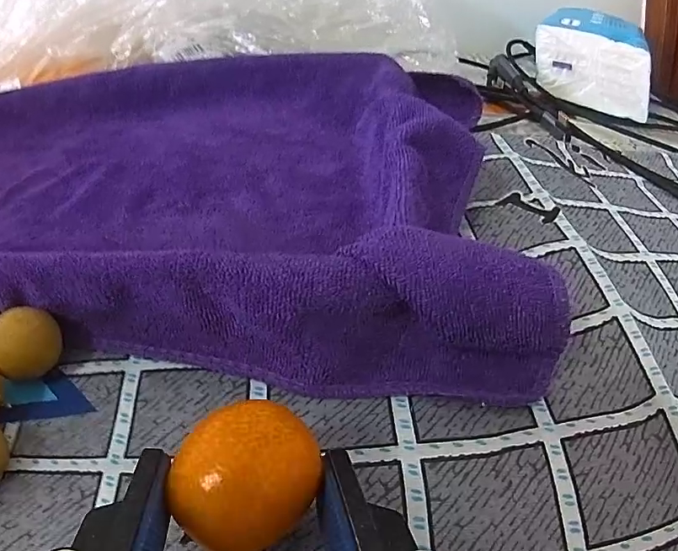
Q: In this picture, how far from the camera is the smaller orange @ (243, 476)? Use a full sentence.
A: The camera is separated from the smaller orange @ (243, 476) by 9.4 centimetres.
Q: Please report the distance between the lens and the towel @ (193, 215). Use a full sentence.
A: Along the camera's viewing axis, the towel @ (193, 215) is 22.2 centimetres out.
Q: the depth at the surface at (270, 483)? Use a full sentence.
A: The surface at (270, 483) has a depth from the camera of 9.5 centimetres.
